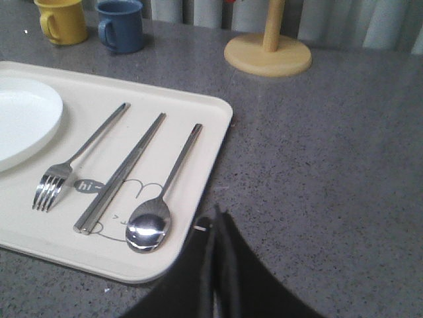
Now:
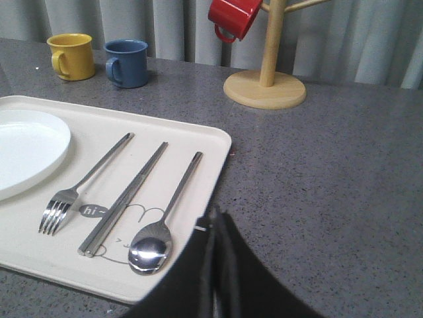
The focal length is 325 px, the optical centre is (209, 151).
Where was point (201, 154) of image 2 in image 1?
[200, 125]
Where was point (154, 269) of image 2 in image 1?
[152, 247]
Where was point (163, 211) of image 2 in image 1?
[161, 186]
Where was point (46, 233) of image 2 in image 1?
[40, 209]
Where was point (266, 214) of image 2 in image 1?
[268, 190]
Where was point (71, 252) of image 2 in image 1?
[66, 230]
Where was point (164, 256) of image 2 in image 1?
[163, 232]
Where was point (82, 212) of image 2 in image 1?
[78, 188]
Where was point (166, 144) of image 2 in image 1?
[164, 115]
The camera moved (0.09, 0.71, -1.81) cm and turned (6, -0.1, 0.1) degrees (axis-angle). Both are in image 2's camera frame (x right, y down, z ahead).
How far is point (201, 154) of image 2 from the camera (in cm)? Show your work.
Match in image 1: (200, 125)
Lens distortion: small
Corrected for the turn = (200, 125) rotated by (-6, 0.1, -0.1) degrees = (201, 159)
Shift in y = 159 − 154 = 5 px, too small to triangulate
Estimated depth ≈ 42.1 cm
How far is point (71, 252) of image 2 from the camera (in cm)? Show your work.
Match in image 1: (66, 230)
Lens distortion: small
Corrected for the turn = (66, 230) rotated by (-6, 0.1, -0.1) degrees = (62, 267)
Shift in y = 267 − 252 = 15 px
Pixels from centre = 267 − 151 = 116 px
Depth = (focal length × move down − pixels from centre × move ahead) ÷ shift = (325 × 0.71 − 116 × (-1.81)) ÷ 15 = (230.75 − (-209.96)) ÷ 15 = 440.71 ÷ 15 = 29.4 cm
